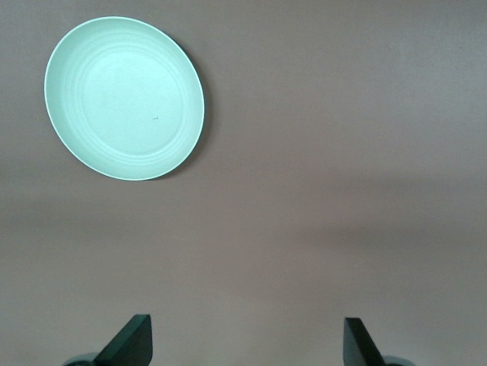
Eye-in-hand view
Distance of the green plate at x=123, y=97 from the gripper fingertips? 44.3cm from the fingertips.
